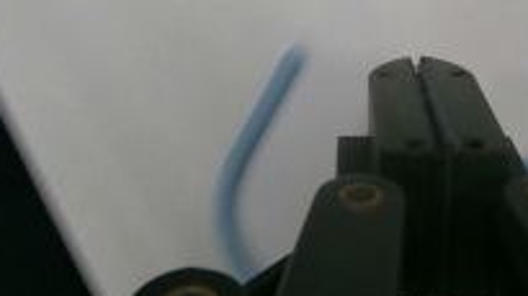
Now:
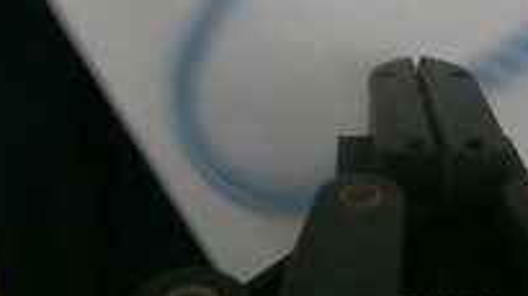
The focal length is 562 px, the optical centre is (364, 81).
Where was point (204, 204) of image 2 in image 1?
out of view
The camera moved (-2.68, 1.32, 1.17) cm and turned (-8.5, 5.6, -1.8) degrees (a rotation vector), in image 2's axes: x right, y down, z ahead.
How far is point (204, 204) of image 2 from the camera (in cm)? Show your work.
Same point in image 1: out of view, so can't triangulate
Estimated depth ≈ 12.4 cm
